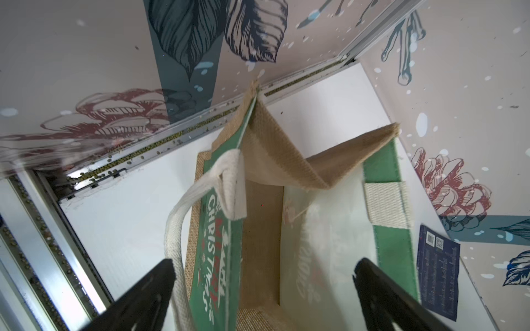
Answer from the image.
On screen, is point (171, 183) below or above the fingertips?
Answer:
Point (171, 183) appears above the fingertips in the photo.
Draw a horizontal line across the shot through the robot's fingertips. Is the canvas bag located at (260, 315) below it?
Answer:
Yes.
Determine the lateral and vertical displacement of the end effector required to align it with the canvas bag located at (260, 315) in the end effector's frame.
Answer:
Move the gripper 4 mm to the left and 182 mm down.
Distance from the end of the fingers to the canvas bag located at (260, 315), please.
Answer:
Something like 193 mm.
